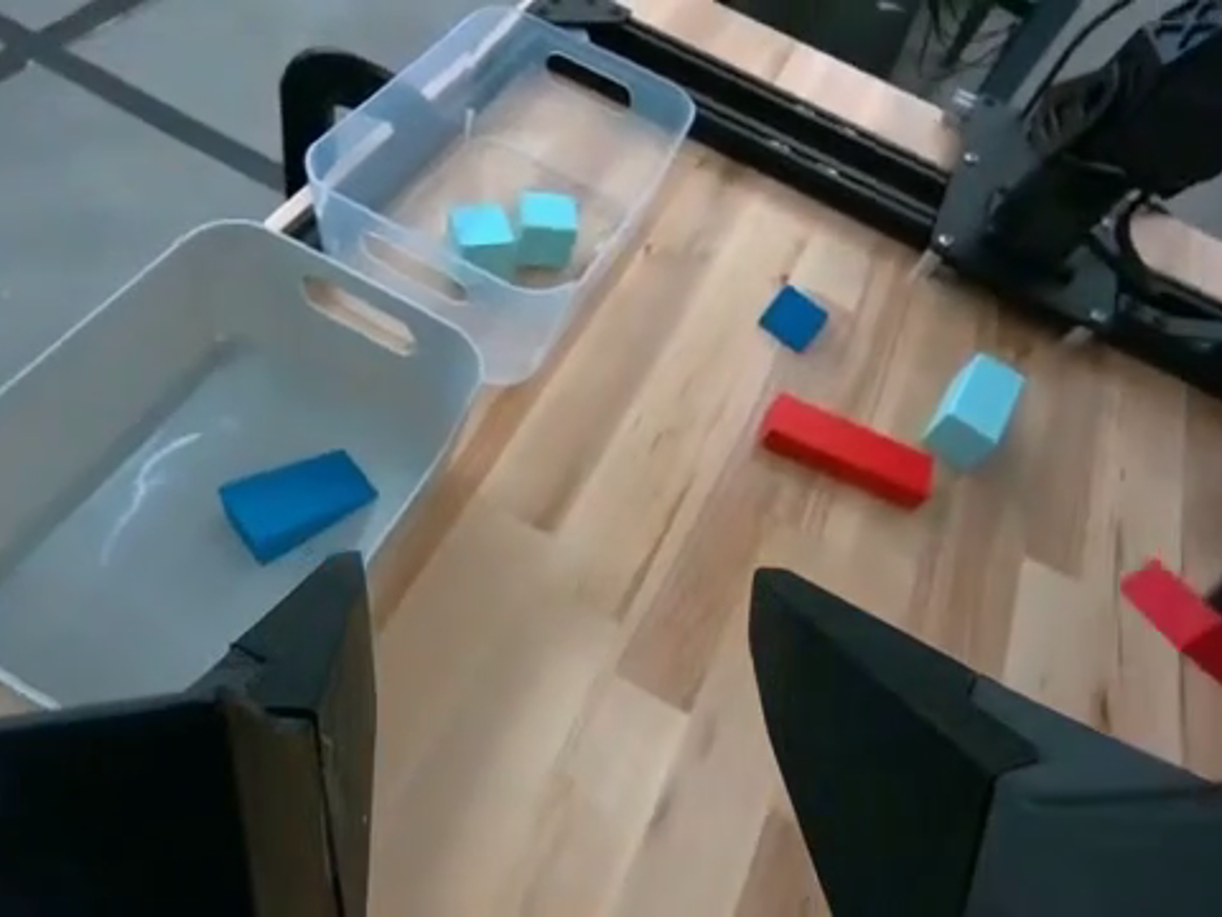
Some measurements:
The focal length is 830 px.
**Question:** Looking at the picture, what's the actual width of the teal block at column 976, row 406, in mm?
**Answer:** 36 mm.

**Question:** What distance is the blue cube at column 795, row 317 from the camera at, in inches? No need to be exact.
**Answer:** 19 in.

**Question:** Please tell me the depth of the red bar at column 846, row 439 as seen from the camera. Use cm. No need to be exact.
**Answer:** 43 cm.

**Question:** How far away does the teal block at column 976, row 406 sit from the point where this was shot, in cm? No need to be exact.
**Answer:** 45 cm.

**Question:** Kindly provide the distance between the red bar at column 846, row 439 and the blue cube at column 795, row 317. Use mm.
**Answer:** 87 mm.

